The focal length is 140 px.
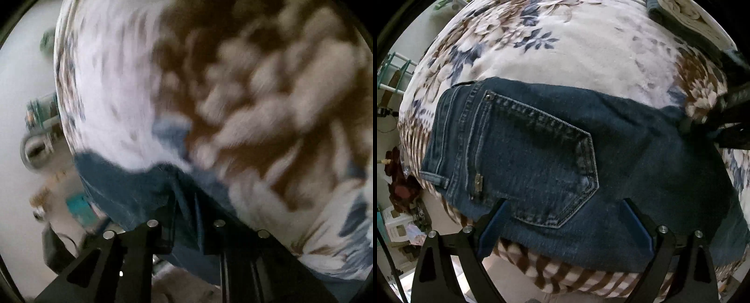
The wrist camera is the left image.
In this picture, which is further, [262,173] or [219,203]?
[219,203]

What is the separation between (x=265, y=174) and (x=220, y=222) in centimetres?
3.9

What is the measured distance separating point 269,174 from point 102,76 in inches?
6.72

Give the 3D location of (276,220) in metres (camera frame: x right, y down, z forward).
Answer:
(0.063, 0.043, 0.078)

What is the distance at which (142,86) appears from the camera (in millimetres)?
93

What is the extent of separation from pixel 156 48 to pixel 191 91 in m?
0.039

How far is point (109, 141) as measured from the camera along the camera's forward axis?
6.44 inches

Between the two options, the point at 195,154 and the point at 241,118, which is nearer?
the point at 241,118

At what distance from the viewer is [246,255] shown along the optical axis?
0.174 ft

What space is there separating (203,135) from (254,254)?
72 mm

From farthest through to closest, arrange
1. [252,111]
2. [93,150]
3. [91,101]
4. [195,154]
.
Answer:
[93,150]
[91,101]
[195,154]
[252,111]

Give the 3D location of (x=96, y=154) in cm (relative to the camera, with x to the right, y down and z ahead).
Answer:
(-16.1, -0.6, 22.5)

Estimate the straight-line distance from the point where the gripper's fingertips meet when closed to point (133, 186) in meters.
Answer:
0.073

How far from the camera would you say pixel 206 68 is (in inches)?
2.54

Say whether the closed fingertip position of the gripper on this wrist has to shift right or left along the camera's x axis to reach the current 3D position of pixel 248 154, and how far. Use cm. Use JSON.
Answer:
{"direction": "right", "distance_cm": 3.3}

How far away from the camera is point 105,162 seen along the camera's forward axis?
207 mm

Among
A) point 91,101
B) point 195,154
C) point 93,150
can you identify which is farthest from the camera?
point 93,150

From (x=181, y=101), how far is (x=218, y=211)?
0.262 feet

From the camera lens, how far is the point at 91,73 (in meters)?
0.129

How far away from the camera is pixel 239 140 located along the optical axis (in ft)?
0.239

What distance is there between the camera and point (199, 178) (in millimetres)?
103

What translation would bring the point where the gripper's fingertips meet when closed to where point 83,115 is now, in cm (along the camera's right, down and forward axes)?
(-17.9, -11.0, 6.7)

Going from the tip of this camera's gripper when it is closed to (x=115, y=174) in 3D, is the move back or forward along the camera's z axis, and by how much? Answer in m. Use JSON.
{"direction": "forward", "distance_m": 0.062}

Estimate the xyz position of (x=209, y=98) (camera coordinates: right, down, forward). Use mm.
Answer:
(13, -32, 72)

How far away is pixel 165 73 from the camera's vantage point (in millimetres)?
79

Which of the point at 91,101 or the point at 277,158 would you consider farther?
the point at 91,101

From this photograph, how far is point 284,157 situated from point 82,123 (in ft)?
0.992
